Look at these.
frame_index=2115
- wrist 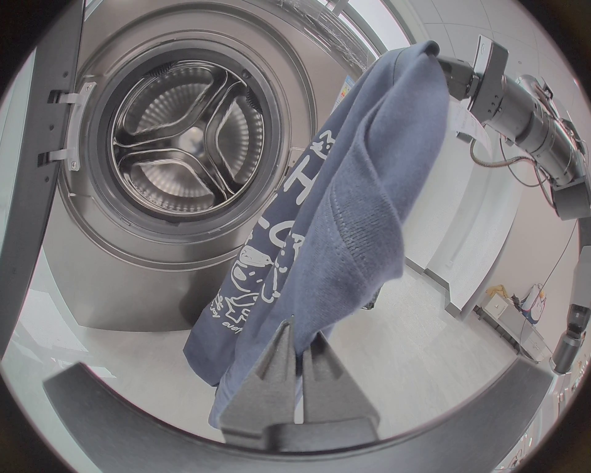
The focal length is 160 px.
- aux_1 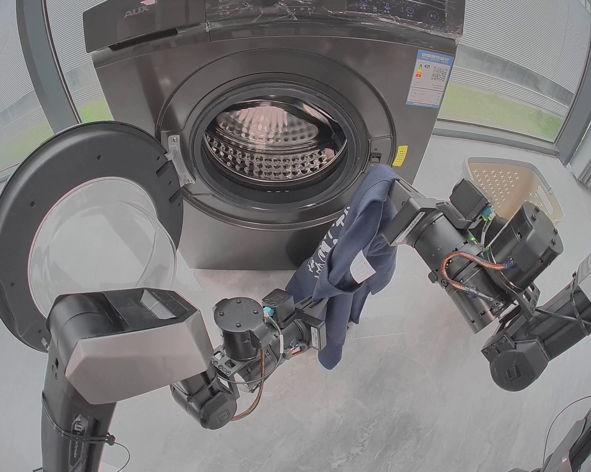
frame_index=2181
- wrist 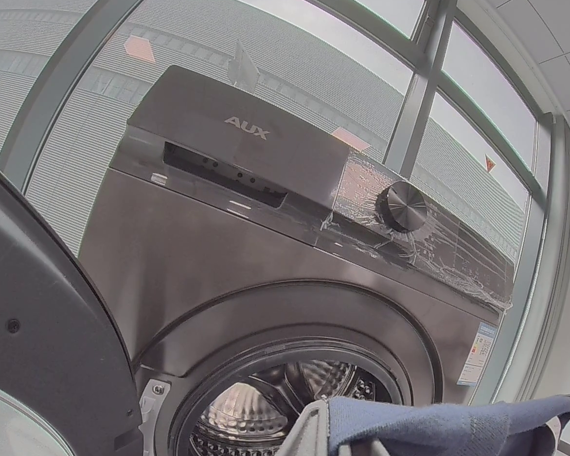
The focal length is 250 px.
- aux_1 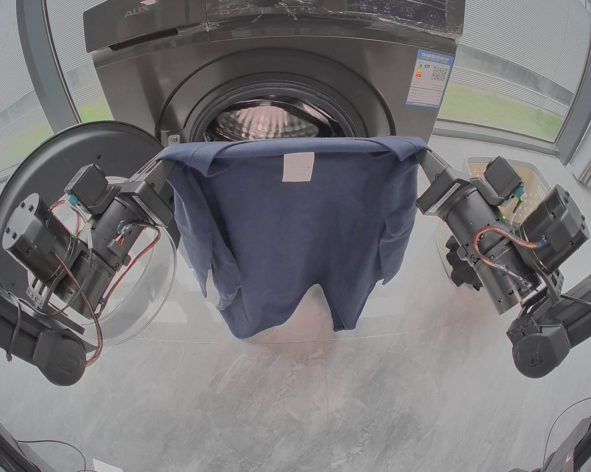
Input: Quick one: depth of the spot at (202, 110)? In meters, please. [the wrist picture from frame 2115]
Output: ~0.351 m.
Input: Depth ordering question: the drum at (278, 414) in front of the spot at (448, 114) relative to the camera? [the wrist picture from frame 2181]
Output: Yes.
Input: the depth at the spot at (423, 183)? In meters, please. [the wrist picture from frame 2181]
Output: ~1.201 m.
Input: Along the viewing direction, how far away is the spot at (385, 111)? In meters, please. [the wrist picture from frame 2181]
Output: ~1.244 m.
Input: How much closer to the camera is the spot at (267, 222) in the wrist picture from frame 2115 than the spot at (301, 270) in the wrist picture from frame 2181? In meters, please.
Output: 0.098 m.
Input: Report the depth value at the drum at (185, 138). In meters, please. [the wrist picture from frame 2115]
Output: ~0.367 m.
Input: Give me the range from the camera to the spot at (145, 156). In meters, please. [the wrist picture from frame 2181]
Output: ~0.228 m.
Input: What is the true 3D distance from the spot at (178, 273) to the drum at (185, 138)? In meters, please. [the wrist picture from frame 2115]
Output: ~0.388 m.
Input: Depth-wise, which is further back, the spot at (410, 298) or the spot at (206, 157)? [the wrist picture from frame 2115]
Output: The spot at (410, 298).
